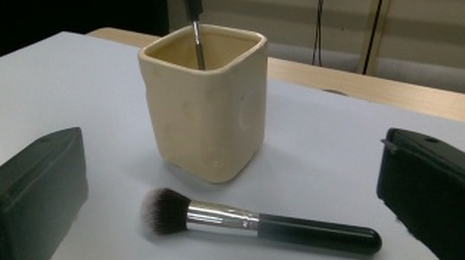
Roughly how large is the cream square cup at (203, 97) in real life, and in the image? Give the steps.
Physical span ~ 13.5 cm
Endpoints: (203, 25), (203, 179)
Span in the image = 179 - 25 = 154 px
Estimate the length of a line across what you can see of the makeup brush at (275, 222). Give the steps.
Physical span ~ 16.1 cm
Endpoints: (141, 209), (375, 232)
Span in the image = sqrt((375 - 141)**2 + (232 - 209)**2) = 235 px
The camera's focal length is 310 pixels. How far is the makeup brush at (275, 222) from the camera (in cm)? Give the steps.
Depth = focal length * physical span / span in the image = 310 * 16.1 / 235 = 21.2 cm
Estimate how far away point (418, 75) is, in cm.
129.9
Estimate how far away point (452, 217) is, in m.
0.067
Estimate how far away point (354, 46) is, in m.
1.377
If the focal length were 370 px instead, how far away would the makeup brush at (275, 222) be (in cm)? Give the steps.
Depth = focal length * physical span / span in the image = 370 * 16.1 / 235 = 25.3 cm
